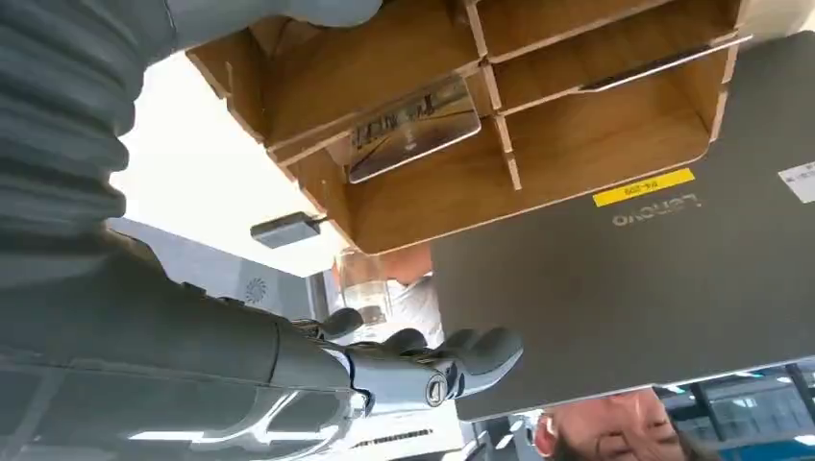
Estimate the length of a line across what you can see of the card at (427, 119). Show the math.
Actual size ≈ 5.5 cm
Edge pixels: (350, 153), (472, 101)
Size in the image = √((472 − 350)² + (153 − 101)²) = 133 px
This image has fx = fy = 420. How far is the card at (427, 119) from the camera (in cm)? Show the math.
Depth = focal length × actual size ÷ size in the image = 420 × 5.5 ÷ 133 = 17.4 cm
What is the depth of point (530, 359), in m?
0.291
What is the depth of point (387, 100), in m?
0.178
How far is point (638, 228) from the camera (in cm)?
31.4
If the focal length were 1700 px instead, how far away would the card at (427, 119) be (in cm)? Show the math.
Depth = focal length × actual size ÷ size in the image = 1700 × 5.5 ÷ 133 = 70.3 cm
